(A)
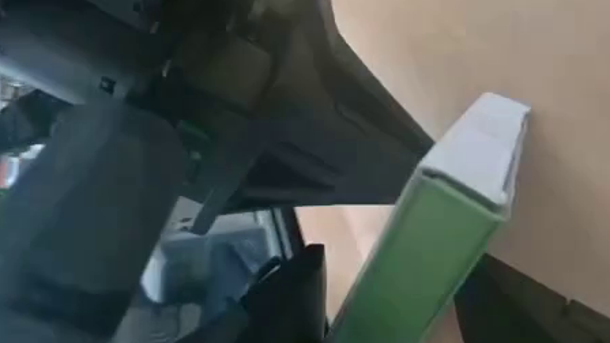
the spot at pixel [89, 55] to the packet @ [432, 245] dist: 90mm
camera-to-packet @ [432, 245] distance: 67mm
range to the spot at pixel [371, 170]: 144mm
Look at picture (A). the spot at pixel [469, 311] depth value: 90mm
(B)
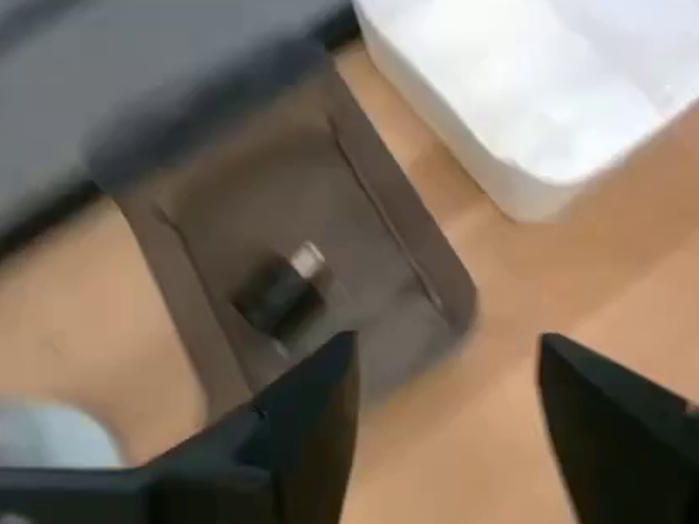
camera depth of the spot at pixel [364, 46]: 384mm
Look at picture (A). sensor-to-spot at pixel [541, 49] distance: 128mm
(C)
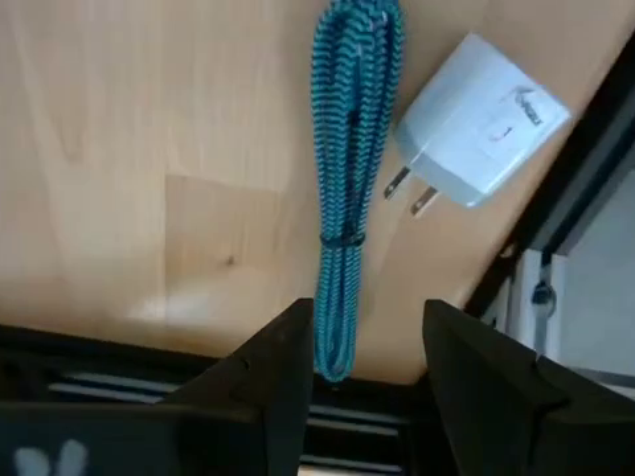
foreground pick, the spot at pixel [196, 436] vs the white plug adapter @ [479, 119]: the spot at pixel [196, 436]
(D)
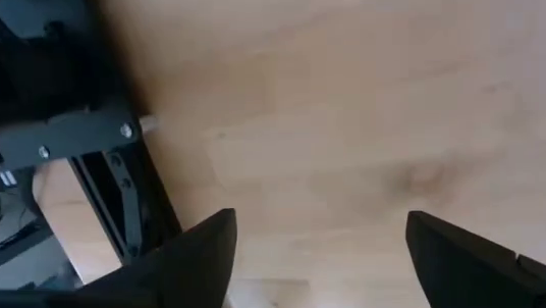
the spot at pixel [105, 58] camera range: 226mm
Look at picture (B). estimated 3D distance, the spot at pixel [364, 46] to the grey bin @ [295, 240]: 149mm
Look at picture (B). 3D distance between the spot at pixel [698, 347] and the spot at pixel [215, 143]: 315mm
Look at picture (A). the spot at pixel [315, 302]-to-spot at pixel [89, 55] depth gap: 37mm
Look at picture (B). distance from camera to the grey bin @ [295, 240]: 347mm
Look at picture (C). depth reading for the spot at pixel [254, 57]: 133mm
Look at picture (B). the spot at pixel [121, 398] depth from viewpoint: 330mm
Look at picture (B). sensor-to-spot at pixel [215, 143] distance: 359mm
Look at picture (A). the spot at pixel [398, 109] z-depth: 136mm
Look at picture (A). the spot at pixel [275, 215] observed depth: 275mm
